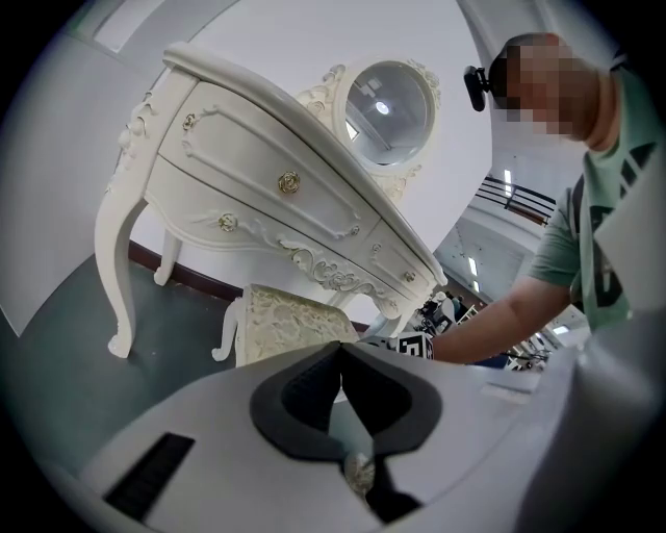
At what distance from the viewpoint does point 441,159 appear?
0.741 m

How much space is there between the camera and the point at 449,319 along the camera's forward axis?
4.255ft

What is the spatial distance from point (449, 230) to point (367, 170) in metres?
0.999

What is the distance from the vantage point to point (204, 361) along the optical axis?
470 millimetres

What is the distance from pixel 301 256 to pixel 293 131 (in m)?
0.211

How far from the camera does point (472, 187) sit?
101.7 cm

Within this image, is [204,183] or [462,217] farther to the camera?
[462,217]

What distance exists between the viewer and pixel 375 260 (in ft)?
1.299

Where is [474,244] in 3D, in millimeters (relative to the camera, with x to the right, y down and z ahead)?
(3765, -593, 3442)

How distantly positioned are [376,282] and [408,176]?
2.158 feet

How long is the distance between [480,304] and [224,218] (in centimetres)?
825.2

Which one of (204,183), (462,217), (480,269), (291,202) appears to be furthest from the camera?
(480,269)

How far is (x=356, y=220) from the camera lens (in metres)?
0.312

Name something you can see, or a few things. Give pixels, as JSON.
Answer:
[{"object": "stool", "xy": [286, 324]}]

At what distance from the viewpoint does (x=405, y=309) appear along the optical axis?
573 mm

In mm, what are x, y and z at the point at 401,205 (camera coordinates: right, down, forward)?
(370, -339, 814)

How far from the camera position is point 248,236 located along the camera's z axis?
23.6cm

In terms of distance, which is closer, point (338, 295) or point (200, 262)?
point (200, 262)
